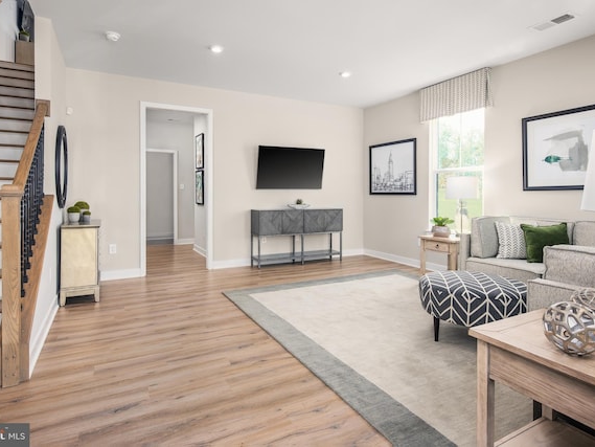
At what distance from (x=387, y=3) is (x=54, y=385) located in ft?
11.7

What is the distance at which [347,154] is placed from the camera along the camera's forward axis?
665 centimetres

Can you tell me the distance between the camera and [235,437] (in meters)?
1.68

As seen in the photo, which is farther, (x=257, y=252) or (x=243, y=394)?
(x=257, y=252)

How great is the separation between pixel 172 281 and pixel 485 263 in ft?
11.8

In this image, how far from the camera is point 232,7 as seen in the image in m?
3.11

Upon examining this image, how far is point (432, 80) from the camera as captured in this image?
198 inches

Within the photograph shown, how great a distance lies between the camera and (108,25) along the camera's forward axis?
3414 mm

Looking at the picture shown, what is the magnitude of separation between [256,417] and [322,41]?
343cm

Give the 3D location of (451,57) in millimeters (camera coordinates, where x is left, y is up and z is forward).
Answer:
(-1714, 1857, 4211)

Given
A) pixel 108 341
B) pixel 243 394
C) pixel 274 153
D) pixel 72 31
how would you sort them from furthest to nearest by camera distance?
pixel 274 153
pixel 72 31
pixel 108 341
pixel 243 394

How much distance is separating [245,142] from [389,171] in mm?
2394

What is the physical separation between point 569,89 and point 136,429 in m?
4.72

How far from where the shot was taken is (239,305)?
365 centimetres

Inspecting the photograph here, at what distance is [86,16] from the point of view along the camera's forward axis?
324 centimetres

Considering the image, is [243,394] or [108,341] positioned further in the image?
[108,341]

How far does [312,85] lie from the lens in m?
5.29

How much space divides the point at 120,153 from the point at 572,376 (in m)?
5.01

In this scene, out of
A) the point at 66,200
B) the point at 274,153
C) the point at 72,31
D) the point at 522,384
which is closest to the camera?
the point at 522,384

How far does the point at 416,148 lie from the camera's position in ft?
18.6

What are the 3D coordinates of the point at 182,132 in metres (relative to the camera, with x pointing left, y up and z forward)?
(2.58, 2.04, 8.35)

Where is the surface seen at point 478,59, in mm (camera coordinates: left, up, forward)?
(-2050, 1863, 4283)

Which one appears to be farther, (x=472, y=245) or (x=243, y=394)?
(x=472, y=245)
